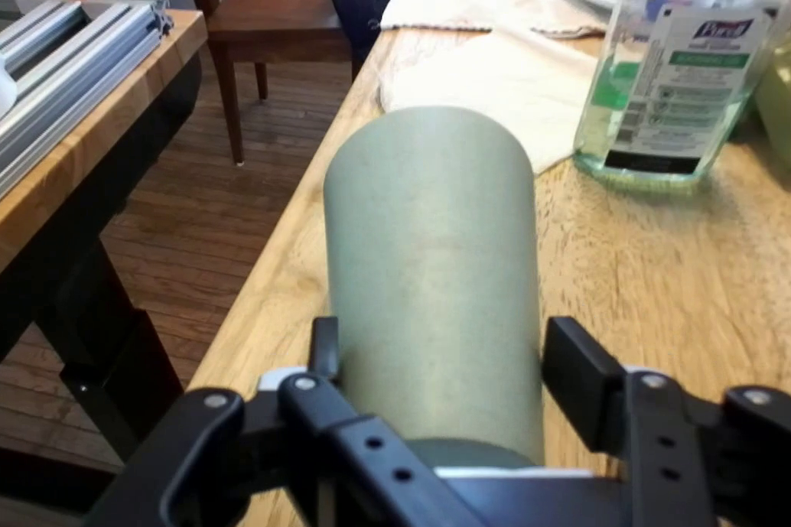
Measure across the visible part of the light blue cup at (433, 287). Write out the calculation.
True span ≈ 6.1 cm
Endpoints: (328, 292), (538, 283)
Span in pixels = √((538 - 328)² + (292 - 283)²) = 210 px
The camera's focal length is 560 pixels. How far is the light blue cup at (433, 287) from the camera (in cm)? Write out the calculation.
Depth = focal length × true span / span in pixels = 560 × 6.1 / 210 = 16.3 cm
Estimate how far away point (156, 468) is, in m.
0.09
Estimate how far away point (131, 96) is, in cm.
50.2
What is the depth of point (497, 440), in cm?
13.2
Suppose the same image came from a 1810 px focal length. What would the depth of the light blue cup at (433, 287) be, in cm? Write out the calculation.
Depth = focal length × true span / span in pixels = 1810 × 6.1 / 210 = 52.6 cm
